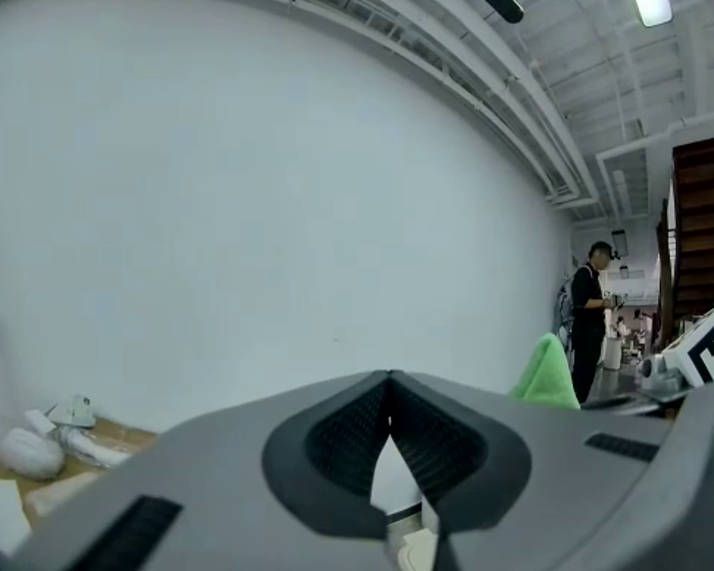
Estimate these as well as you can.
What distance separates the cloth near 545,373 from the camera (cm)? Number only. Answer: 15.9
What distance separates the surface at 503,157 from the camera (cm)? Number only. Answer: 137.7
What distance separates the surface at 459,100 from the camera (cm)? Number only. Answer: 115.2
